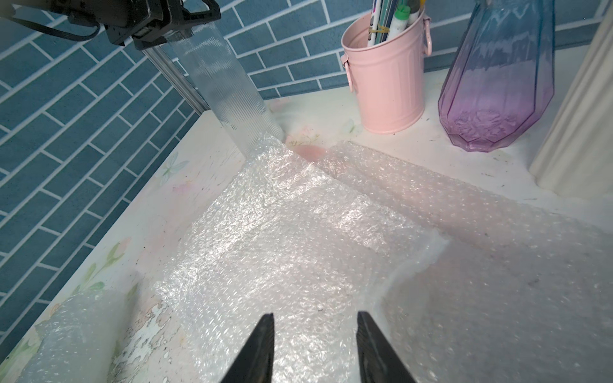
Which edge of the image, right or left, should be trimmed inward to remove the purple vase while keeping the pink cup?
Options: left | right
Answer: right
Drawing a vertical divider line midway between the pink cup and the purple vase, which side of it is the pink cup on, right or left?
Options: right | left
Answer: left
